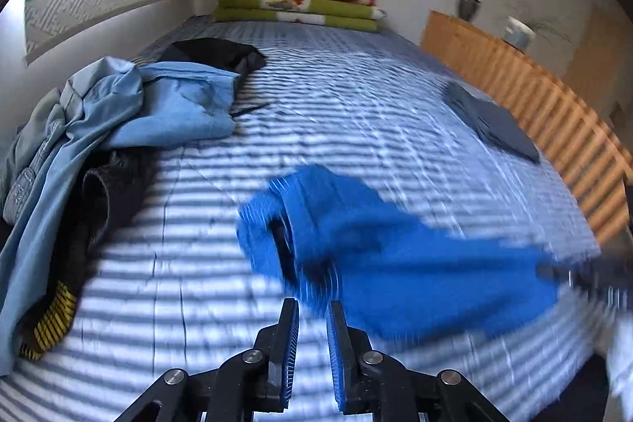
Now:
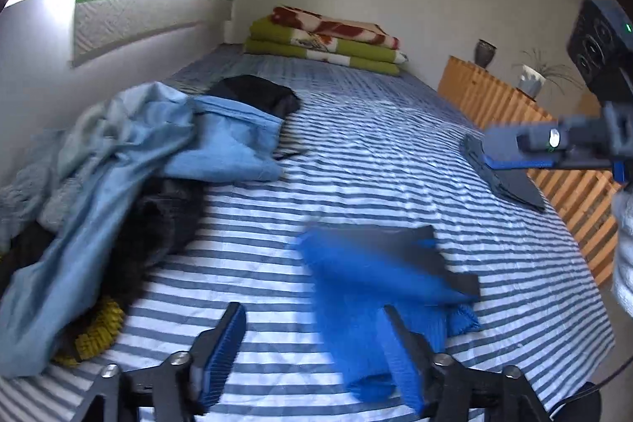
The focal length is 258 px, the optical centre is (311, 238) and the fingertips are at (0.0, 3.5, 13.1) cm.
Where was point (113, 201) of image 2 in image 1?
[58, 181]
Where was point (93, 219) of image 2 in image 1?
[39, 204]
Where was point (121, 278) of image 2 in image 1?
[68, 260]
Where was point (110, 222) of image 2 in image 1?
[54, 203]
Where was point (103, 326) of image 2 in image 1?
[56, 313]
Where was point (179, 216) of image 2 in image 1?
[118, 184]
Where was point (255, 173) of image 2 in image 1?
[204, 130]
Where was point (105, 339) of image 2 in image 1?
[60, 327]
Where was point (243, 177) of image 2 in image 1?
[192, 136]
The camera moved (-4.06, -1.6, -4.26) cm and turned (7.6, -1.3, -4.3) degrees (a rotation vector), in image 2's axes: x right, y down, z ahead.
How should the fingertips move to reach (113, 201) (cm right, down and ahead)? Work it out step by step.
Match in image 1: (58, 181)
Lens distortion: too large to triangulate
Depth by eye ≈ 22.3 cm
Right of the camera ≈ -22.0 cm
Down from the camera ≈ -4.1 cm
From the fingertips = (right, down, depth) − fingertips = (-22.0, -4.1, 22.3) − (0.0, 3.5, 13.1) = (-22.0, -7.6, 9.2) cm
Between the fingers? no
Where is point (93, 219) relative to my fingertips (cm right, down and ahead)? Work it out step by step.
Match in image 1: (39, 204)
Lens distortion: too large to triangulate
Depth by eye ≈ 20.5 cm
Right of the camera ≈ -23.7 cm
Down from the camera ≈ -2.0 cm
From the fingertips = (right, down, depth) − fingertips = (-23.7, -2.0, 20.5) − (0.0, 3.5, 13.1) = (-23.7, -5.5, 7.4) cm
Between the fingers? no
